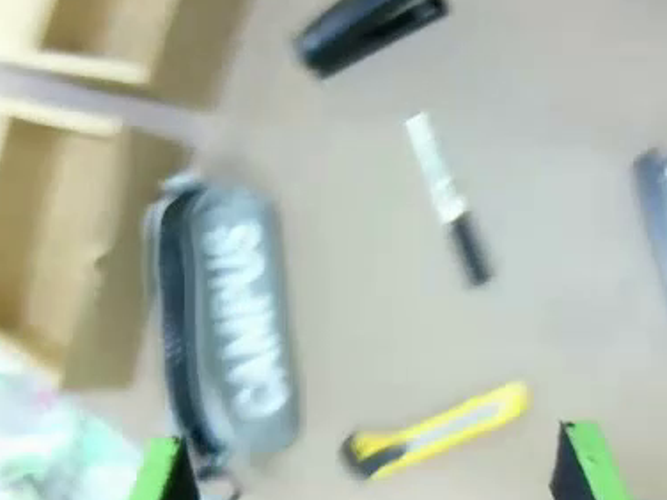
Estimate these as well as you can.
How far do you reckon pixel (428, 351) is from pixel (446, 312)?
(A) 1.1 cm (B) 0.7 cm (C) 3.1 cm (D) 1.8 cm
(C) 3.1 cm
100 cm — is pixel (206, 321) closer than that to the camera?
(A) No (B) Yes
(B) Yes
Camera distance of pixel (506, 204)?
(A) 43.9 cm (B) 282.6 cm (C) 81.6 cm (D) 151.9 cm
(A) 43.9 cm
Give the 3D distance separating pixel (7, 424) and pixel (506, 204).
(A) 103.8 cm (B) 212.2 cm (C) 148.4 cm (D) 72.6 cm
(D) 72.6 cm
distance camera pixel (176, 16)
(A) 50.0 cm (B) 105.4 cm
(A) 50.0 cm
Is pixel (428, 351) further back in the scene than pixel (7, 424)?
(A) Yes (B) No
(B) No
